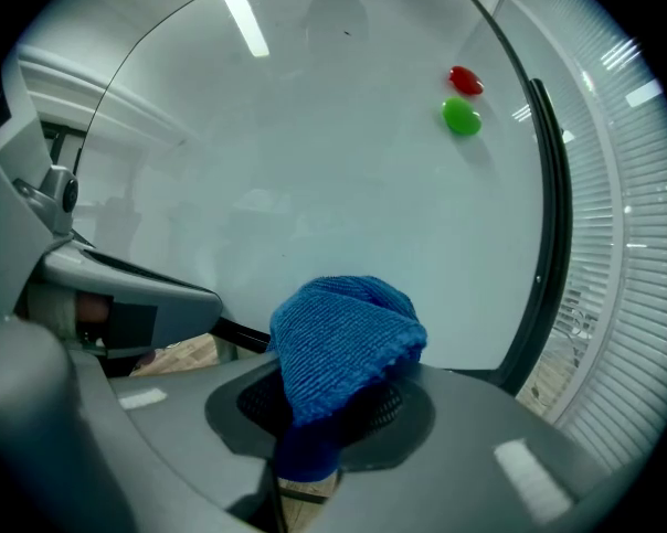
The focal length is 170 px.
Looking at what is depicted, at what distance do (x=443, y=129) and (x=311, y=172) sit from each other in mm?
97

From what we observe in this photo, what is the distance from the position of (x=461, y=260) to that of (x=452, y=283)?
1.6cm

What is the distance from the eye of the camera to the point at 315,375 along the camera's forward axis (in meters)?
0.059

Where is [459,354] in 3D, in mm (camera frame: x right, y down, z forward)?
(102, 71, 107)

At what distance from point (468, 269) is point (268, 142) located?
0.166 metres

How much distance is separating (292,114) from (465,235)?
0.146 meters

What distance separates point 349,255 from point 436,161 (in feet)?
0.281

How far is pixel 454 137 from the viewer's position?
8.4 cm

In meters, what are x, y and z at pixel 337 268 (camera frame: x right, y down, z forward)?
(0.002, 0.001, 0.107)

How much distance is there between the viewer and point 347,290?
87 mm

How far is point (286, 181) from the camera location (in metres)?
0.100

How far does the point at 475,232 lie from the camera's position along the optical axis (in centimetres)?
9.3

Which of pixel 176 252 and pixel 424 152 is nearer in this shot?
pixel 424 152

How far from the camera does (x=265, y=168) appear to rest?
0.100 m

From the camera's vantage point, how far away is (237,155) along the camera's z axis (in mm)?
100

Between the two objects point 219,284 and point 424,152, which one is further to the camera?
point 219,284

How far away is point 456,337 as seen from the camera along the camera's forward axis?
10.6 cm

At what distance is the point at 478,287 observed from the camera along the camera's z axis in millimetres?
100

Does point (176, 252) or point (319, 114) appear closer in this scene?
point (319, 114)

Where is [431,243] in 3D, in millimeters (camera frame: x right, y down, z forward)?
(63, -15, 98)
